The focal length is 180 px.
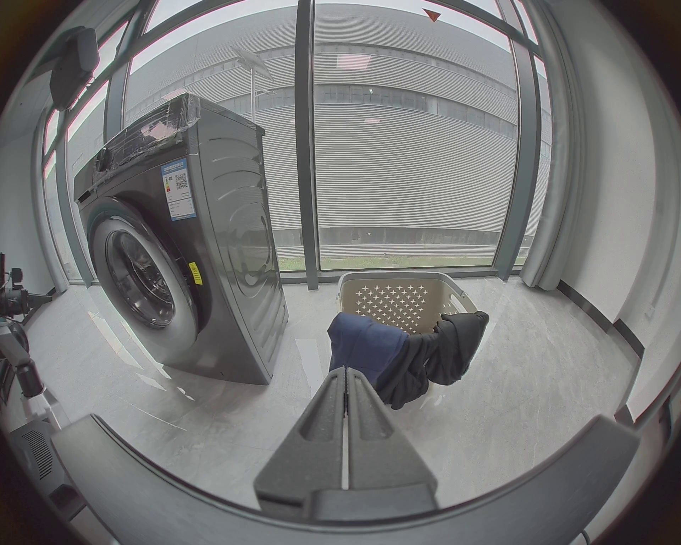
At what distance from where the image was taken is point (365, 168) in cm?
95.7

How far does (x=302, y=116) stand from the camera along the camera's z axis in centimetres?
68.2

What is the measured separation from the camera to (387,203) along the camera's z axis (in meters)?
1.063

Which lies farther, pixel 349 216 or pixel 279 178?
pixel 349 216

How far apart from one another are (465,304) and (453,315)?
0.331ft

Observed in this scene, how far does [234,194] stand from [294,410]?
0.668 m

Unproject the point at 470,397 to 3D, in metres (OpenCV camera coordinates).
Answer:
(0.469, 0.454, 0.503)

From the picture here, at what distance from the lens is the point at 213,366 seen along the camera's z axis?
20.41 inches

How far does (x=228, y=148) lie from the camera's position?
1.129ft

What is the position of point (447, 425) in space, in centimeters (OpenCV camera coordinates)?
(34.2, 49.4, 43.5)

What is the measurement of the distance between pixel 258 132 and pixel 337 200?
1.999 ft

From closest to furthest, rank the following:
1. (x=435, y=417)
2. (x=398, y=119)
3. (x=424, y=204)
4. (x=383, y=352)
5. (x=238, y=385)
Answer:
(x=383, y=352)
(x=435, y=417)
(x=238, y=385)
(x=398, y=119)
(x=424, y=204)

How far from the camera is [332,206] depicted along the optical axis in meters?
1.058

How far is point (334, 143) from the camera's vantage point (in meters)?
0.883

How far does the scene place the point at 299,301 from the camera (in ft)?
3.402

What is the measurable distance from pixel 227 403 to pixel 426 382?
26.05 inches

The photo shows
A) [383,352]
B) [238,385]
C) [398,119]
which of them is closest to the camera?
[383,352]

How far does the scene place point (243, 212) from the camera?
452mm

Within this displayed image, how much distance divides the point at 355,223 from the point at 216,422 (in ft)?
3.838

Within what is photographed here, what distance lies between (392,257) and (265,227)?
881 millimetres

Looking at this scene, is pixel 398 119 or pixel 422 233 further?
pixel 422 233

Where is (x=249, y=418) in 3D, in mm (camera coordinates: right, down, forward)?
(-300, 483, 471)

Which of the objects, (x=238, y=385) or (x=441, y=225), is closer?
(x=238, y=385)
